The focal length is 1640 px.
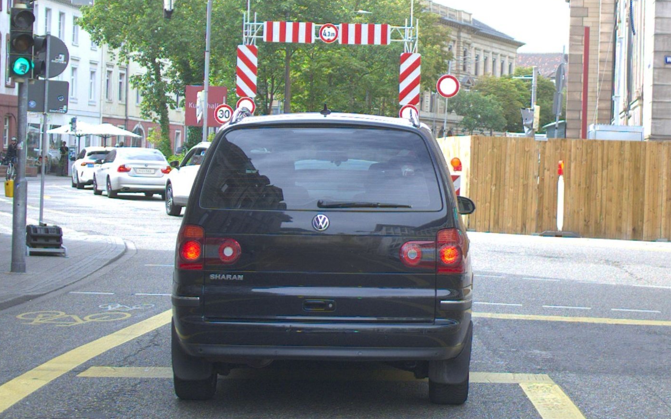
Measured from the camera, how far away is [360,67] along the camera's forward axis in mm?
79808

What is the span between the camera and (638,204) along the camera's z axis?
108ft

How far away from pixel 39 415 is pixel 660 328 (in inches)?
290

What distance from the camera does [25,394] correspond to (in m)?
10.0

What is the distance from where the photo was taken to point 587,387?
1074cm

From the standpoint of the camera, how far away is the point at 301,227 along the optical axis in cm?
890

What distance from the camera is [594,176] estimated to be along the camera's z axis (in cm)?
3314

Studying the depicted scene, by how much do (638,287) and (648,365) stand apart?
8.38 m

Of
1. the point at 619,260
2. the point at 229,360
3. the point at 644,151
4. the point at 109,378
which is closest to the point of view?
the point at 229,360

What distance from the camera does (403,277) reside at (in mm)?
8711

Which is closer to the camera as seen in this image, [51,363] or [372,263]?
[372,263]

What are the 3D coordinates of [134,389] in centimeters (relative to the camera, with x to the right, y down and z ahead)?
(-126, 112, 1027)

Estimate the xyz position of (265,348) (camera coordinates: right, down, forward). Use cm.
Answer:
(-38, 74, 875)

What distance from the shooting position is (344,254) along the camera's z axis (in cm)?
883

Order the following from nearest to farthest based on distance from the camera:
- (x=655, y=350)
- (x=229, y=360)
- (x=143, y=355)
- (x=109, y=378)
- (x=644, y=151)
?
1. (x=229, y=360)
2. (x=109, y=378)
3. (x=143, y=355)
4. (x=655, y=350)
5. (x=644, y=151)

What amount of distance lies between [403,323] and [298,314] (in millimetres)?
562

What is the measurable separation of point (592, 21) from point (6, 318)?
55.6 meters

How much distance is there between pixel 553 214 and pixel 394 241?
24919mm

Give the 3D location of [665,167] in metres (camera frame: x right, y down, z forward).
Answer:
(6.64, -0.85, 32.78)

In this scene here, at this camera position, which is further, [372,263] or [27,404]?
[27,404]

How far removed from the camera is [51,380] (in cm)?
1064

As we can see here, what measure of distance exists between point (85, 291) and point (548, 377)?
718cm

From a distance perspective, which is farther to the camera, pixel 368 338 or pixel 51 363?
pixel 51 363
